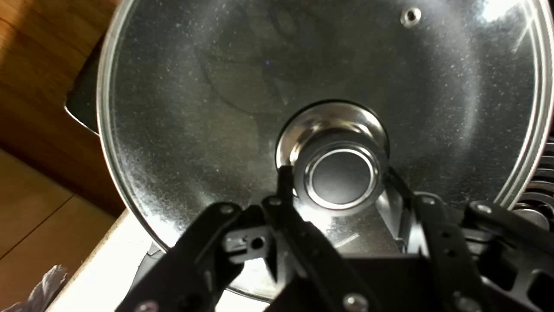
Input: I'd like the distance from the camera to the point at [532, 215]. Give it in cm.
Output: 29.0cm.
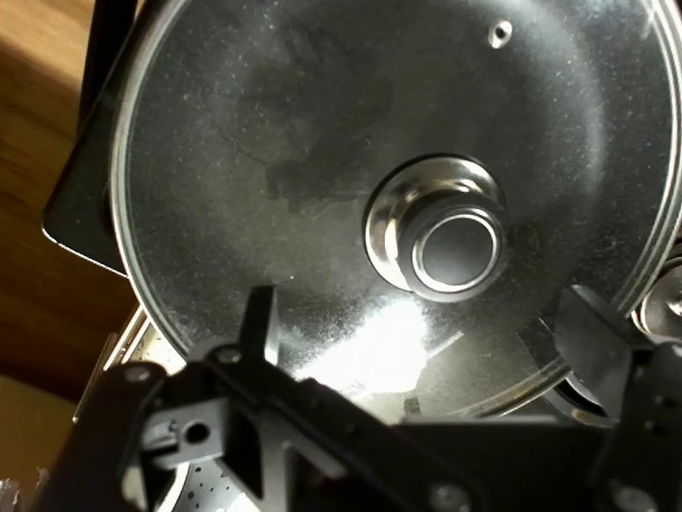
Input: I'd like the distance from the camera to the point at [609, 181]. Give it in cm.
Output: 27.7cm.
